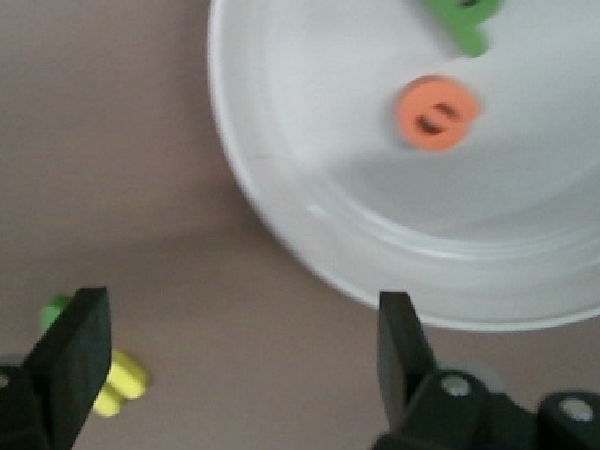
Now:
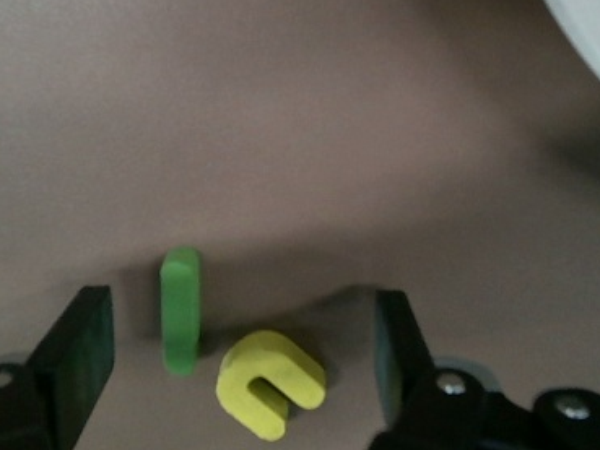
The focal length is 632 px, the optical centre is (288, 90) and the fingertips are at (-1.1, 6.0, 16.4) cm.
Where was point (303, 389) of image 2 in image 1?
[129, 386]
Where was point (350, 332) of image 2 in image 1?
[159, 352]
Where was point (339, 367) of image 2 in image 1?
[154, 374]
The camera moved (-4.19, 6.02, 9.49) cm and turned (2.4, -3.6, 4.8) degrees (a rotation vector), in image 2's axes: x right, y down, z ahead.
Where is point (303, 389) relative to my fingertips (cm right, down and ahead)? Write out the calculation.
Same point in image 1: (129, 386)
Lens distortion: small
Corrected for the turn = (129, 386) rotated by (-2.4, 3.6, -4.8) degrees = (194, 426)
Parallax in x = 194 − 303 = -109 px
Pixels from centre = 194 − 288 = -94 px
Depth = (focal length × move right − pixels from centre × move ahead) / parallax = (632 × (-4.19) − (-94) × 9.49) / (-109) = (-2648.08 − (-892.06)) / (-109) = -1756.02 / (-109) = 16.1 cm
Right of the camera = (x − centre x) × depth / focal length = (303 − 288) × 16.1 / 632 = 0.4 cm
Down from the camera = (y − centre y) × depth / focal length = (389 − 90) × 16.1 / 632 = 7.6 cm
From the fingertips = (right, down, depth) − fingertips = (0.4, 7.6, 16.1) − (-1.1, 6.0, 16.4) = (1.5, 1.6, -0.3) cm
Between the fingers? maybe
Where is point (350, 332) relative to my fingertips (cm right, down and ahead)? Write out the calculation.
Same point in image 1: (159, 352)
Lens distortion: small
Corrected for the turn = (159, 352) rotated by (-2.4, 3.6, -4.8) degrees = (221, 389)
Parallax in x = 221 − 350 = -129 px
Pixels from centre = 221 − 288 = -67 px
Depth = (focal length × move right − pixels from centre × move ahead) / parallax = (632 × (-4.19) − (-67) × 9.49) / (-129) = (-2648.08 − (-635.83)) / (-129) = -2012.25 / (-129) = 15.6 cm
Right of the camera = (x − centre x) × depth / focal length = (350 − 288) × 15.6 / 632 = 1.5 cm
Down from the camera = (y − centre y) × depth / focal length = (332 − 90) × 15.6 / 632 = 6.0 cm
From the fingertips = (right, down, depth) − fingertips = (1.5, 6.0, 15.6) − (-1.1, 6.0, 16.4) = (2.6, 0.0, -0.8) cm
Between the fingers? maybe
